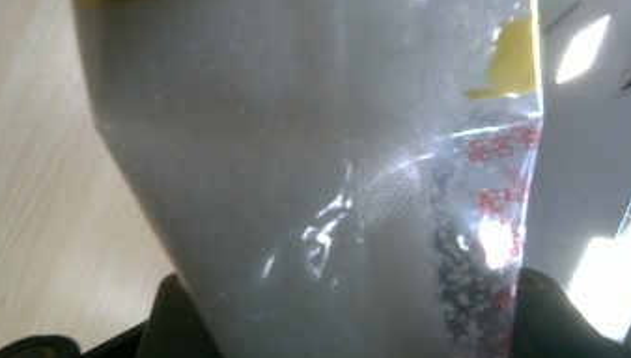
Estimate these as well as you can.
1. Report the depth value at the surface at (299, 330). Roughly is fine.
It's roughly 6 cm from the lens.
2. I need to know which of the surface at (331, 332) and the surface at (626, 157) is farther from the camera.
My answer is the surface at (626, 157).
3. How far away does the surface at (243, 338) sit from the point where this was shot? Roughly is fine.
It's 6 cm away.
